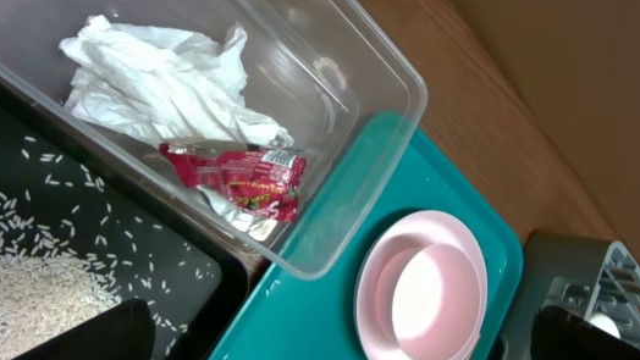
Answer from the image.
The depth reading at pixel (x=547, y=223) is fifty-six centimetres.
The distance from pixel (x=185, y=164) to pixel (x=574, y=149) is fifty-five centimetres.
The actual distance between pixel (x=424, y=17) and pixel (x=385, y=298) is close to thirty-two centimetres.
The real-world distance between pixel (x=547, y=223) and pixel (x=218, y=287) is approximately forty-eight centimetres.
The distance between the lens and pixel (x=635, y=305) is fifty-three centimetres.
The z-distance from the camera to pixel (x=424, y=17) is forty-six centimetres.
